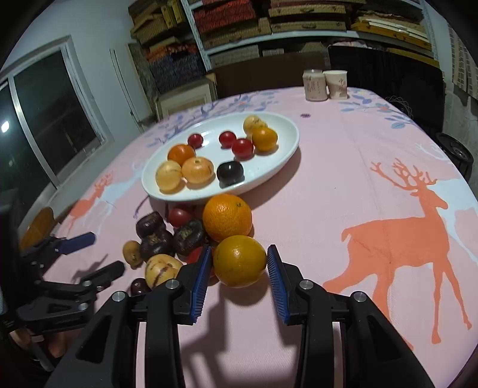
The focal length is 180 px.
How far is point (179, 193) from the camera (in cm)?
24.8
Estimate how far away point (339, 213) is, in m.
0.168
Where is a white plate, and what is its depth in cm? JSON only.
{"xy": [253, 166], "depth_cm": 25.1}
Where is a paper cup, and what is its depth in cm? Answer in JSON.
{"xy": [336, 78], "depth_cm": 36.3}
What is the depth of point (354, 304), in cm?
6.0
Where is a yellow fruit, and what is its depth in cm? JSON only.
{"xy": [239, 259], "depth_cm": 11.2}
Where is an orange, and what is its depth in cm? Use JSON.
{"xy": [226, 214], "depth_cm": 15.7}
